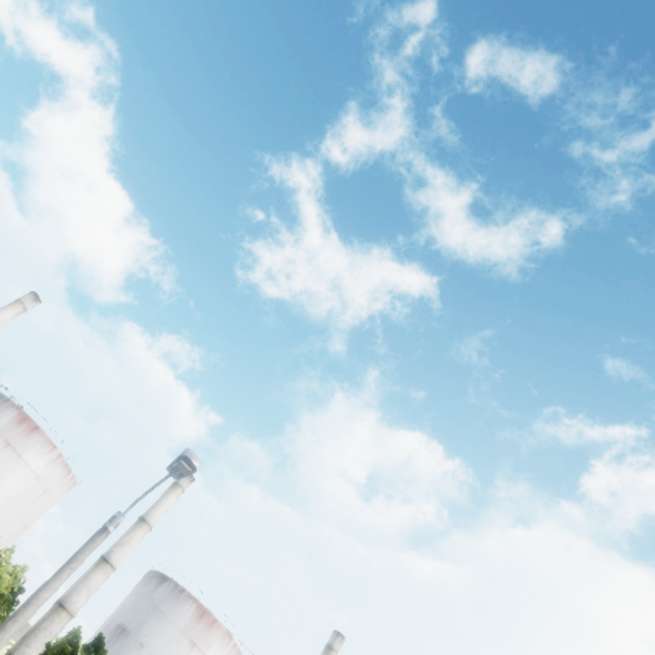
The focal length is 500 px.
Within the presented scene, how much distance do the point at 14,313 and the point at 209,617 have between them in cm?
3526

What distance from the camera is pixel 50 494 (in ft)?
150

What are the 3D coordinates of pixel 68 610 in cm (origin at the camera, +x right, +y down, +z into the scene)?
(-2284, 2469, 4221)

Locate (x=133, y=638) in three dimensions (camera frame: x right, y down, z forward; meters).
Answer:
(-17.98, 28.37, 44.76)

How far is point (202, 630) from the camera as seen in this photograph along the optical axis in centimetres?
4656

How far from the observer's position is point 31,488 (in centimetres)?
4370

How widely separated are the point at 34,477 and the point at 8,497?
255cm

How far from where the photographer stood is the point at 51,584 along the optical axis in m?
9.80

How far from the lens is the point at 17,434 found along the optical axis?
1714 inches

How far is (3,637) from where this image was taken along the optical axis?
29.7ft

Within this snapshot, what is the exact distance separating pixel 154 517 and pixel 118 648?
11.1 metres

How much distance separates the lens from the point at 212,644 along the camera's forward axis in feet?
153

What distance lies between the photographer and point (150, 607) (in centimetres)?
4685

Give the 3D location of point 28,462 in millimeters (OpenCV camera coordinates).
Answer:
(-27597, 12299, 43514)

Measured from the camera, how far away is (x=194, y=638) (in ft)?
151
